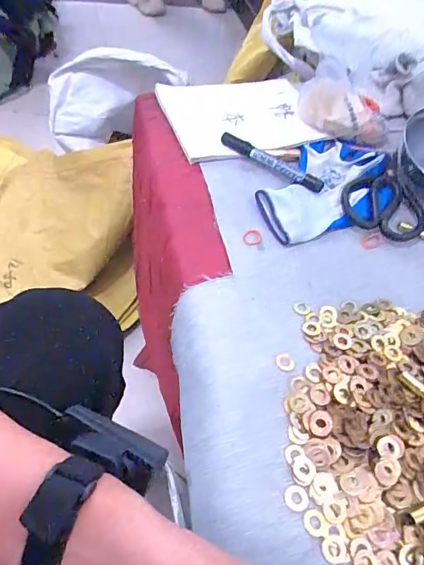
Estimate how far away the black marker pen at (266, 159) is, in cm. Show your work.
Edge pixels: (220, 137), (322, 189)
True span across the view ≈ 13.3 cm
Span in the image = sqrt((322 - 220)^2 + (189 - 137)^2) = 114 px
Focal length ≈ 430 px
Distance = focal length * true span / span in the image = 430 * 13.3 / 114 = 50.2 cm
